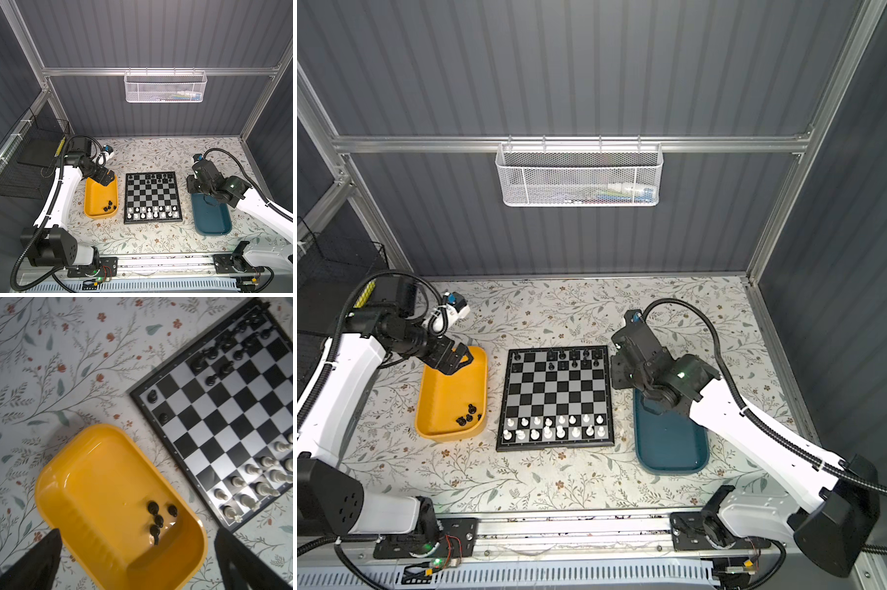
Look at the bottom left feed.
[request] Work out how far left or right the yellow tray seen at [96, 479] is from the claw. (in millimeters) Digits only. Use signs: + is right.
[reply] -71
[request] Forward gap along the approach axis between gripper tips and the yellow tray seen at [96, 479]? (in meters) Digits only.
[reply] 0.177
